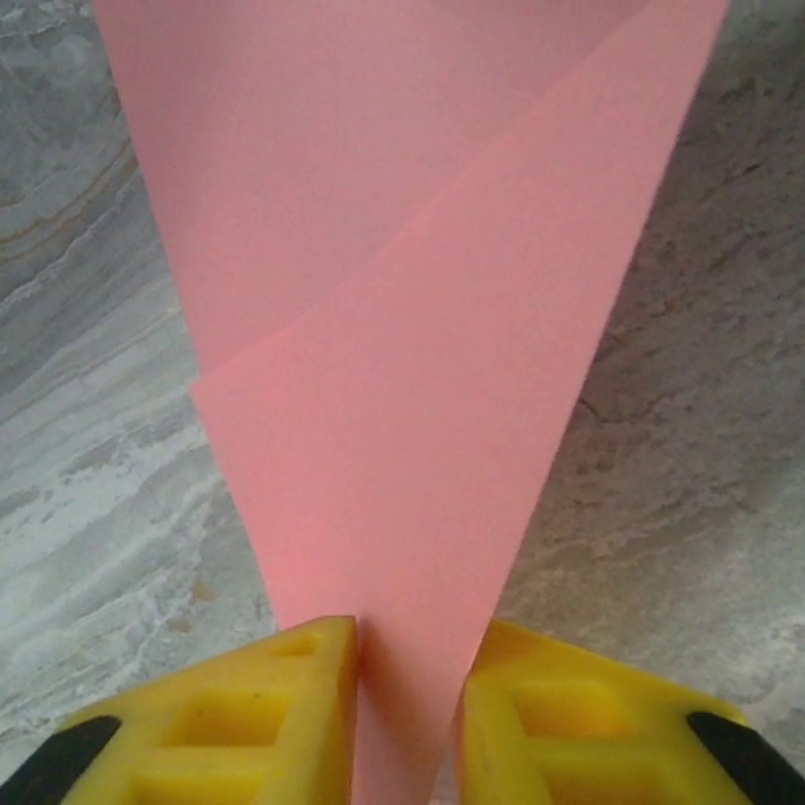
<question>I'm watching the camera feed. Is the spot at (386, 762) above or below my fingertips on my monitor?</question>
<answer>Below</answer>
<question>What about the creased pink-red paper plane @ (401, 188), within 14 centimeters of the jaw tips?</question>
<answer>Yes</answer>
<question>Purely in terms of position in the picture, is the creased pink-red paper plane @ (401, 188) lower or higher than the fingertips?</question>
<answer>Higher</answer>
